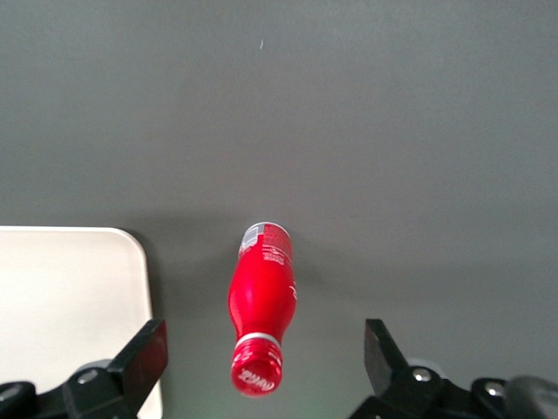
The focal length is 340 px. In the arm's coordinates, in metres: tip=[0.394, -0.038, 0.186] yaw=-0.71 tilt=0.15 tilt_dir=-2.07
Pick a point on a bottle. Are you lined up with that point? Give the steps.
Bottle: at (262, 292)
Spot straight below the gripper: (267, 209)
Gap right in the picture ~ -0.002 m
Gap up in the picture ~ -0.022 m
Picture right, in the arm's axes = (cos(yaw), sin(yaw)) = (cos(-0.71), sin(-0.71)) = (0.758, -0.652)
Picture up, in the arm's axes = (-sin(yaw), cos(yaw)) = (0.652, 0.758)
Move = gap right * picture right + gap up * picture up = -0.002 * (0.758, -0.652) + (-0.022) * (0.652, 0.758) = (-0.016, -0.015) m
Goal = tip + move = (0.394, -0.038) + (-0.016, -0.015) = (0.378, -0.053) m
Distance to move = sqrt((-0.016)**2 + (-0.015)**2) = 0.022 m
Lined up (within 0.02 m)? 0.022 >= 0.02, so no
